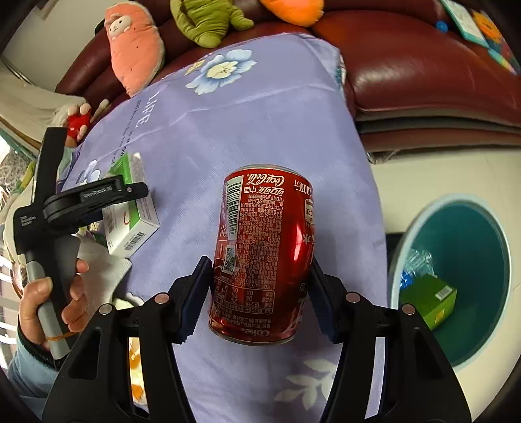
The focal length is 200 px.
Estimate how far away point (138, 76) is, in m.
0.562
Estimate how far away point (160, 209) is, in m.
0.216
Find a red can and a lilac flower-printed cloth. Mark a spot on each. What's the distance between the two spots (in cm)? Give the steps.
Red can: at (266, 228), depth ≈ 9.9 cm
Lilac flower-printed cloth: at (261, 100), depth ≈ 22.0 cm
Difference across the image ≈ 14.3 cm
Depth difference = 22.0 − 9.9 = 12.1 cm
Distance = √(difference across the image² + depth difference²) = √(14.3² + 12.1²) = 18.7 cm
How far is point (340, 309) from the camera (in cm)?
7.1
